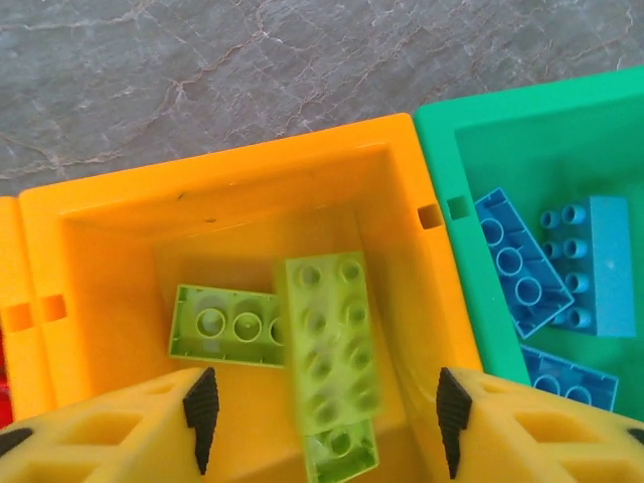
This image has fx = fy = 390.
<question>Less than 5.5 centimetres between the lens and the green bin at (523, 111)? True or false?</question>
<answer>False.</answer>
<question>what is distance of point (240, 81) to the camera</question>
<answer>20.2 centimetres.</answer>
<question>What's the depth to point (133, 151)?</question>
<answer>19.2 centimetres.</answer>
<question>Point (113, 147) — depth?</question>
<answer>19.1 centimetres.</answer>
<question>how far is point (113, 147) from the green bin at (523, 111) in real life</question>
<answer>18.1 centimetres.</answer>
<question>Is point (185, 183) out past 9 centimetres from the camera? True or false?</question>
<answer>True.</answer>
